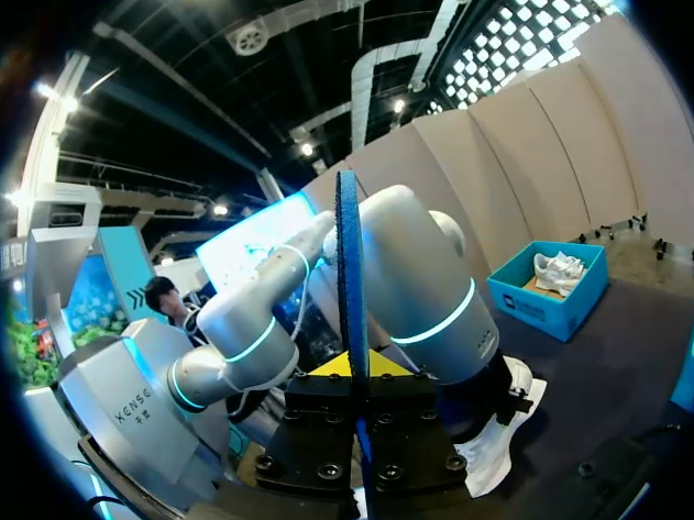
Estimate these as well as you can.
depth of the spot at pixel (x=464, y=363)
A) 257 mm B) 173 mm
B
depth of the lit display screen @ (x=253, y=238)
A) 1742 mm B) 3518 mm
A
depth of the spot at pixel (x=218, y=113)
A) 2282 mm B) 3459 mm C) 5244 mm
B
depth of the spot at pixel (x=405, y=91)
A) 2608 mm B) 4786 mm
B
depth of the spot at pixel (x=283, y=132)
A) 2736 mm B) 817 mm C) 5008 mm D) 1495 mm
C
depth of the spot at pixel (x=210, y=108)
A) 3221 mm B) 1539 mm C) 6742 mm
A
